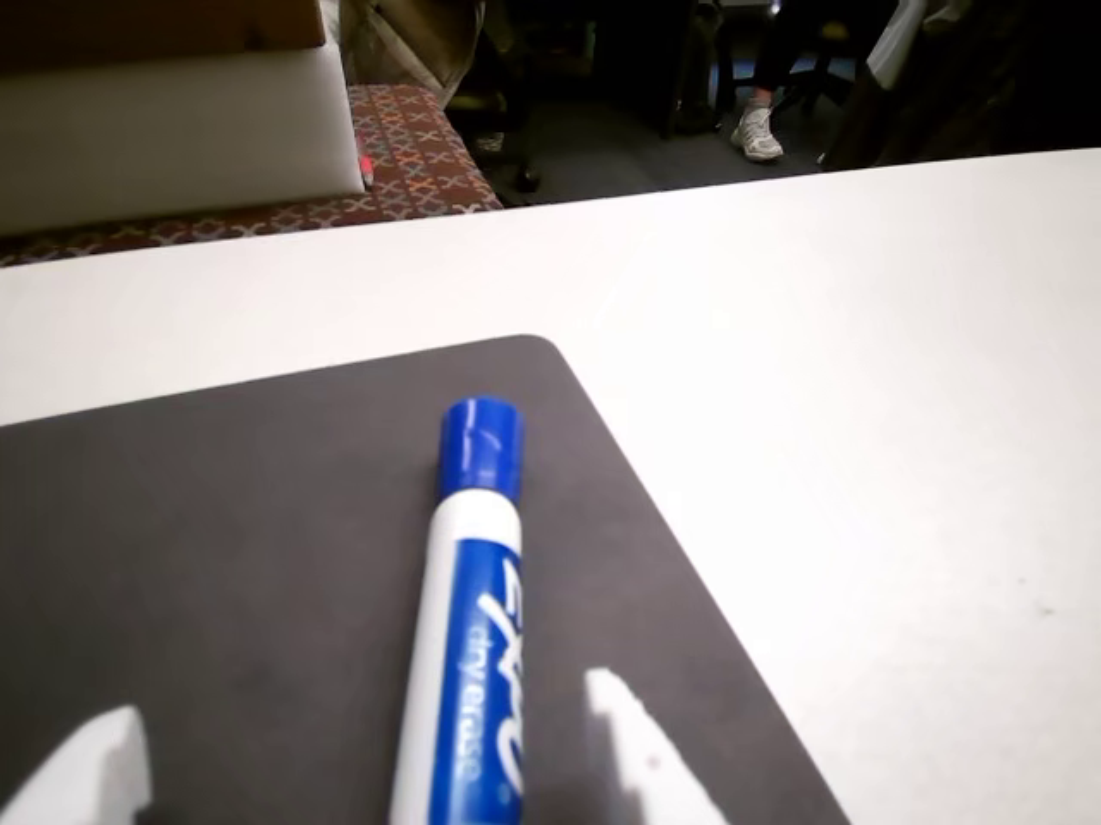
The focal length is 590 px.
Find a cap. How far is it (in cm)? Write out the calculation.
Position in the image: (484, 428)
Opposite edges: (441, 447), (522, 451)
Size in the image = √((522 − 441)² + (451 − 447)²) = 81 px
Actual size ≈ 1.6 cm
Distance = focal length × actual size ÷ size in the image = 590 × 1.6 ÷ 81 = 11.7 cm
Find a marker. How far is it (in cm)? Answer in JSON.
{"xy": [460, 748], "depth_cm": 7.4}
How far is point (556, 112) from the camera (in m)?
2.37
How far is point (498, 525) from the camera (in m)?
0.10
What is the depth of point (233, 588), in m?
0.11
